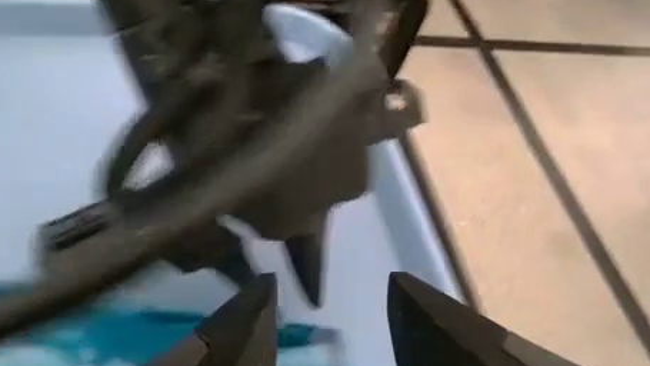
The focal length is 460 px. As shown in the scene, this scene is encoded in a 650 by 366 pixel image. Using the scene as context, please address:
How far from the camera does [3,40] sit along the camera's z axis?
0.311 metres

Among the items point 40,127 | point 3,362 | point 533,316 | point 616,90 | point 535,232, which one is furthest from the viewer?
point 616,90

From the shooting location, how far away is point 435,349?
0.079m

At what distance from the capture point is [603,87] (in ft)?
6.307

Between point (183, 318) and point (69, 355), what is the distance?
5.7 cm

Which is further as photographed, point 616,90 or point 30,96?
point 616,90

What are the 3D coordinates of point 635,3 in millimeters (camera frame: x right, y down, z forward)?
(1452, -840, 2354)

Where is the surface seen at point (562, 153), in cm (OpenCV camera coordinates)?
(79.8, -9.6, 164.6)

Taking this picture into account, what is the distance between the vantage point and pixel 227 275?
199 mm

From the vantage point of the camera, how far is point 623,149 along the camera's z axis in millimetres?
1741

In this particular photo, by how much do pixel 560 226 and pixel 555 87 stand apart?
656 millimetres

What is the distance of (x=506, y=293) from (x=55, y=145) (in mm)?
1217

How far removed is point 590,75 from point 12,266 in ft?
7.086

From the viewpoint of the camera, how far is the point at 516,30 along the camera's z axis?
199.7cm

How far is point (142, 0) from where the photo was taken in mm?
148

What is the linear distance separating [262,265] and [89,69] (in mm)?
187

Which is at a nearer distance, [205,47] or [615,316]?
[205,47]

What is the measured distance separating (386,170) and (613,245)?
1.443 meters

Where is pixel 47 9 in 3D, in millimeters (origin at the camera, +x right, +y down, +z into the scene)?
(-196, -123, 318)

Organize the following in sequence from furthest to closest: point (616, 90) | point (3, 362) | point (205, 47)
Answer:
point (616, 90), point (3, 362), point (205, 47)

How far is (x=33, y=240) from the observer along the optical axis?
238mm

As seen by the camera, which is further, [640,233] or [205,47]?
[640,233]

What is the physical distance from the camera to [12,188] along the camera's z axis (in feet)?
0.828
